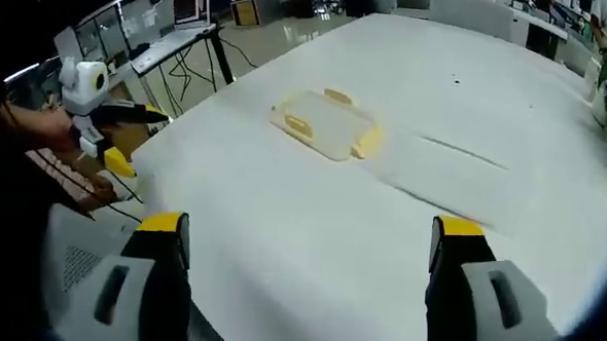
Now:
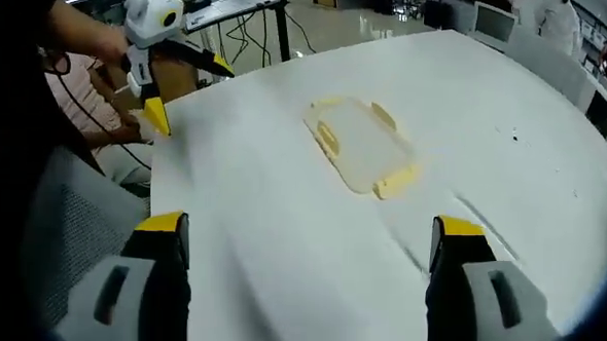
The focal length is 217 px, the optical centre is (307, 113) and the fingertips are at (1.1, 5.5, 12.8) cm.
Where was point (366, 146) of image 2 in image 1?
[333, 123]
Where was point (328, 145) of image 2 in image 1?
[300, 132]
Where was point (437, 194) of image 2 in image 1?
[407, 141]
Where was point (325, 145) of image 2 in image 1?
[297, 133]
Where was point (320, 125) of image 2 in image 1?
[288, 118]
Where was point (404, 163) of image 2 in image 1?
[370, 127]
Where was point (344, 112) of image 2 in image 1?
[306, 103]
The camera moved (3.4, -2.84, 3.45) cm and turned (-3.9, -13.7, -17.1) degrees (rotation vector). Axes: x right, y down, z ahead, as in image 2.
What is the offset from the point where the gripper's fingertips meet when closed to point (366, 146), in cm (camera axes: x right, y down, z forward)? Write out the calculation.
Same point in image 1: (333, 123)
Lens distortion: small
Without the rotation = (333, 123) rotated by (3.9, 13.7, 17.1) degrees = (385, 124)
Shift in y = 124 - 146 = -22 px
Pixels from centre = 124 - 113 = 11 px
Depth = (focal length × move down - pixels from centre × move ahead) / shift = (217 × (-2.84) - 11 × 3.45) / (-22) = (-616.28 - 37.95) / (-22) = -654.23 / (-22) = 29.7 cm
Right of the camera ≈ 8.3 cm
Down from the camera ≈ 4.7 cm
Offset = (right, down, depth) - fingertips = (8.3, 4.7, 29.7) - (1.1, 5.5, 12.8) = (7.2, -0.8, 16.9) cm
Between the fingers? no
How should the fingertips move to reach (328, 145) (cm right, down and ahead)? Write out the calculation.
Same point in image 1: (300, 132)
Lens distortion: small
Without the rotation = (300, 132) rotated by (3.9, 13.7, 17.1) degrees = (348, 122)
Shift in y = 122 - 145 = -23 px
Pixels from centre = 122 - 113 = 9 px
Depth = (focal length × move down - pixels from centre × move ahead) / shift = (217 × (-2.84) - 9 × 3.45) / (-23) = (-616.28 - 31.05) / (-23) = -647.33 / (-23) = 28.1 cm
Right of the camera = (x - centre x) × depth / focal length = (328 - 307) × 28.1 / 217 = 2.7 cm
Down from the camera = (y - centre y) × depth / focal length = (145 - 113) × 28.1 / 217 = 4.1 cm
Offset = (right, down, depth) - fingertips = (2.7, 4.1, 28.1) - (1.1, 5.5, 12.8) = (1.6, -1.4, 15.3) cm
Between the fingers? no
